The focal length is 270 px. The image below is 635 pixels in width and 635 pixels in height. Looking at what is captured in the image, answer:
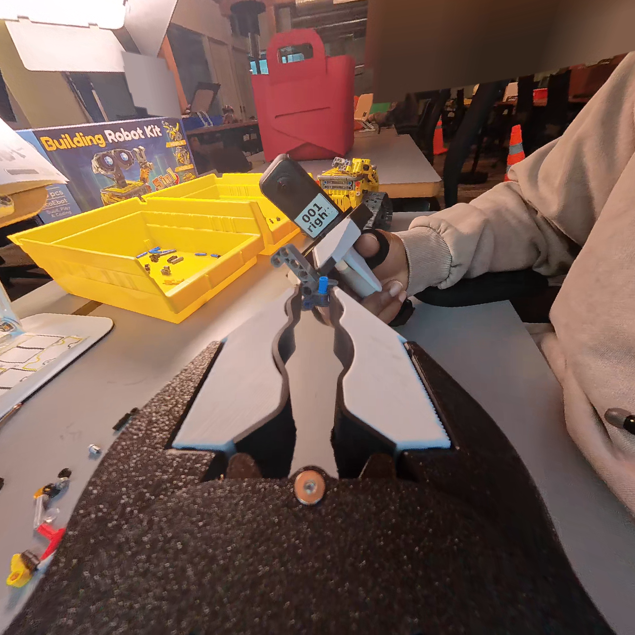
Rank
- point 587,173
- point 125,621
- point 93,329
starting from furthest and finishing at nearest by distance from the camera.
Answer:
point 93,329, point 587,173, point 125,621

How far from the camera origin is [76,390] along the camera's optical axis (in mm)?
283

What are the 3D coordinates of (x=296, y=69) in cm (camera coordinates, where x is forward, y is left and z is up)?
(82.2, 6.4, 76.1)

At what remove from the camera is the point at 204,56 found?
462.4 centimetres

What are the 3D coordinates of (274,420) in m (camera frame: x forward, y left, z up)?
(0.069, 0.011, -0.027)

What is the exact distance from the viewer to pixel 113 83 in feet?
1.703

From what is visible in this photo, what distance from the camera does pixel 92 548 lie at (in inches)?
1.86

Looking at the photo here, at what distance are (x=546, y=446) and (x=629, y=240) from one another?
0.524ft

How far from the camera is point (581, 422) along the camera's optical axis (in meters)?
0.190

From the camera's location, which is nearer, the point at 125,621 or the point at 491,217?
the point at 125,621

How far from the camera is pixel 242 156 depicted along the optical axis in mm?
1094

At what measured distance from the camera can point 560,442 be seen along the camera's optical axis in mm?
199

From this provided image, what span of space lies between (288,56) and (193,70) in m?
5.148

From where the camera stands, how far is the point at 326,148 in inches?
36.75

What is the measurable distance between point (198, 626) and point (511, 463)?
65 millimetres

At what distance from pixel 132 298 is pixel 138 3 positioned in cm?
53.1

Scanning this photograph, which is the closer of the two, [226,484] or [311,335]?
[226,484]

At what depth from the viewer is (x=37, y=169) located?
0.298 metres

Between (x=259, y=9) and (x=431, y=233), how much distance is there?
4.703 metres

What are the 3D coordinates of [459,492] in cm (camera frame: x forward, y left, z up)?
(5.5, -2.9, -3.6)

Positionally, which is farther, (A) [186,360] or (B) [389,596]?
(A) [186,360]

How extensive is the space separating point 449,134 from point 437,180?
4.971m

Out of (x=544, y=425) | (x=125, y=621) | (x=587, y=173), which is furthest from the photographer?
(x=587, y=173)
